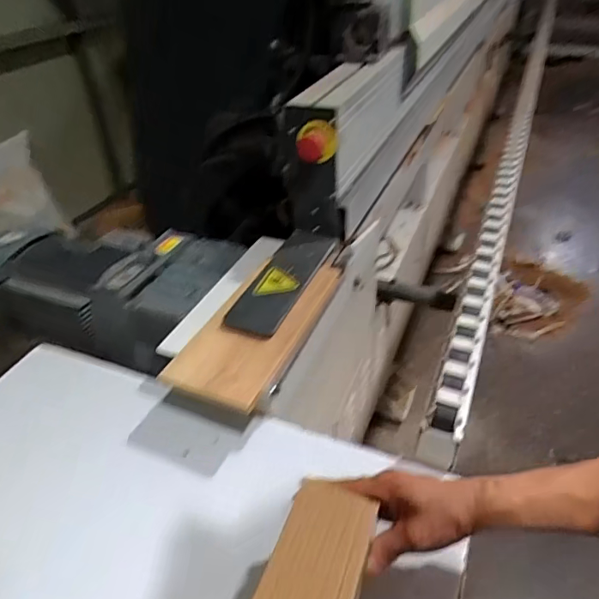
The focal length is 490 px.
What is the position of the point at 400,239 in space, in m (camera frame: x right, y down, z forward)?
(0.353, -0.209, 1.707)

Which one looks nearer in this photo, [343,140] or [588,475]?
[588,475]

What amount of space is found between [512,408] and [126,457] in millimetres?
1561

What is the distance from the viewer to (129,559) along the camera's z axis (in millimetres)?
632

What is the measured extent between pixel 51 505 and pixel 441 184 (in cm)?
180.5

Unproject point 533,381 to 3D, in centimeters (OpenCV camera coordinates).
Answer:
(91.5, 32.1, 190.7)

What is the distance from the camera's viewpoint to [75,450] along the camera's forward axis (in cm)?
66.7

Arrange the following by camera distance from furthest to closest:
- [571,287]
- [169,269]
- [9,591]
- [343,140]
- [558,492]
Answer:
[571,287] → [169,269] → [343,140] → [9,591] → [558,492]

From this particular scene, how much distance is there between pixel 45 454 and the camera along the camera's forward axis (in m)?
0.657

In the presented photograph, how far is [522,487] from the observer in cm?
43.1

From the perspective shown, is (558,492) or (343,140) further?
(343,140)

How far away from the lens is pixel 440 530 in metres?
0.424

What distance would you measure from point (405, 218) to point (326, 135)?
0.999 meters

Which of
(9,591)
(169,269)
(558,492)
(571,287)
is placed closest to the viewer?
(558,492)

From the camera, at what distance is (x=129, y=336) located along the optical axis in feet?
2.803

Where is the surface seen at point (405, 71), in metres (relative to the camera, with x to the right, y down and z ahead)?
(0.207, -0.446, 0.954)

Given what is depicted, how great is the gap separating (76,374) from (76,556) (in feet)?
0.821

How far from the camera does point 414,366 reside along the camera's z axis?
2.144 metres

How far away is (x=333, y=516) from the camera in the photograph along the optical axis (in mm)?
425

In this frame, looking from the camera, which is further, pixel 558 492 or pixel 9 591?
pixel 9 591

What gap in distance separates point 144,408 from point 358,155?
535 millimetres

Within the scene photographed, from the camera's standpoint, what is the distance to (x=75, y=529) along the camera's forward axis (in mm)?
638

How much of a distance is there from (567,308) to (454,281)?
1.733 feet
